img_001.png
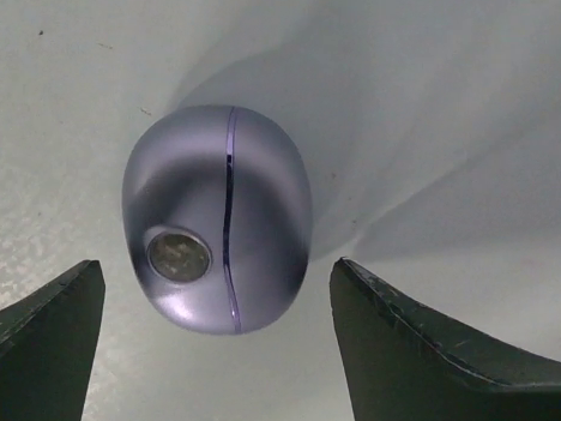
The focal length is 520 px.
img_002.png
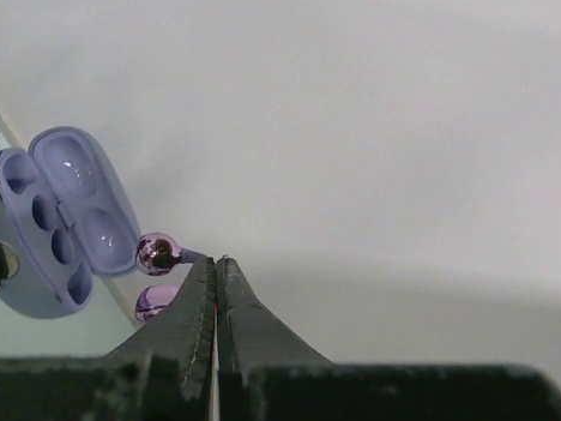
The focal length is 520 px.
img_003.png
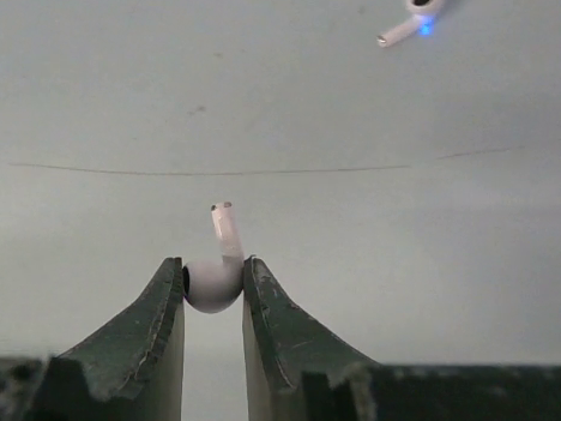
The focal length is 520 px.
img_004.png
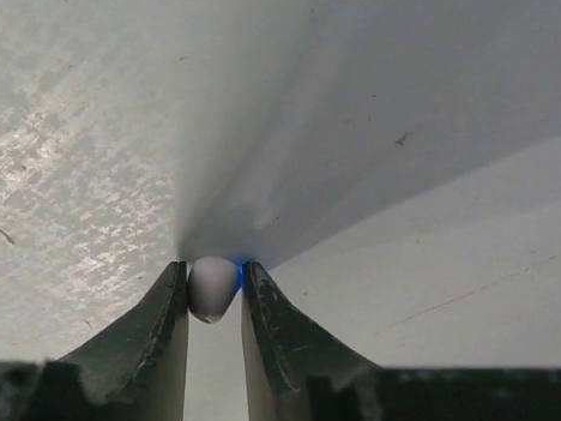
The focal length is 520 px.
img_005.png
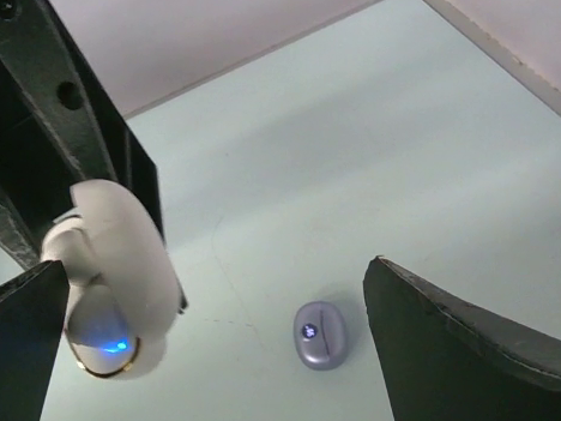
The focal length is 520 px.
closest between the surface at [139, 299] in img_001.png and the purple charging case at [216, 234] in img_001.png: purple charging case at [216, 234] in img_001.png
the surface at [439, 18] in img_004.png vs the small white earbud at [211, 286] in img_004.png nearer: surface at [439, 18] in img_004.png
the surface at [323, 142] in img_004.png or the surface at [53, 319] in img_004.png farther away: surface at [53, 319] in img_004.png
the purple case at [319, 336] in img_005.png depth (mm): 474
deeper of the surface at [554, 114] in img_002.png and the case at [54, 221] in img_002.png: surface at [554, 114] in img_002.png
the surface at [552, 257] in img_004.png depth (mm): 148
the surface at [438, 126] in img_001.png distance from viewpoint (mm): 137
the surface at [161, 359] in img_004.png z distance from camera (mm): 78
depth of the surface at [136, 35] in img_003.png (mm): 221
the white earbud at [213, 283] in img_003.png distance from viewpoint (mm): 131
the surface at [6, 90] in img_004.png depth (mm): 98
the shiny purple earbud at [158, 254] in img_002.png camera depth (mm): 142
